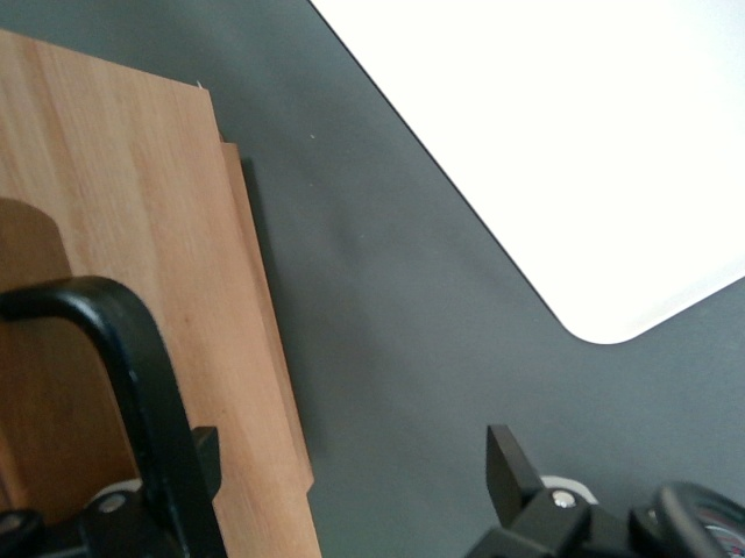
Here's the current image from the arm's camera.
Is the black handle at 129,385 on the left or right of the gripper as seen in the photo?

Left.

